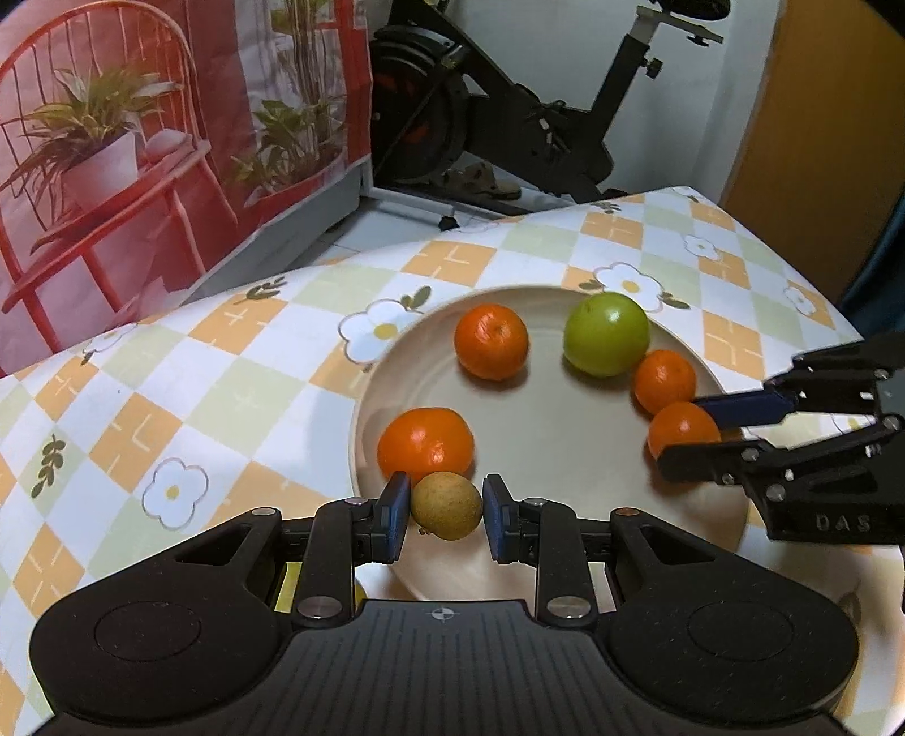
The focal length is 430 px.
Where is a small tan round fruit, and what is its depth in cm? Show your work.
Pixel: (447, 505)
Opposite edges: (446, 471), (446, 540)
Size in the image = 540 − 471 = 69 px
True size ≈ 2.4 cm
Distance = focal length × true size / size in the image = 430 × 2.4 / 69 = 15.0 cm
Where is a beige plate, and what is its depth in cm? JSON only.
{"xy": [505, 577], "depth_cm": 16.8}
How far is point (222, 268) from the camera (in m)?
0.78
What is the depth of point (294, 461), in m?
0.20
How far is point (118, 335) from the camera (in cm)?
26.8
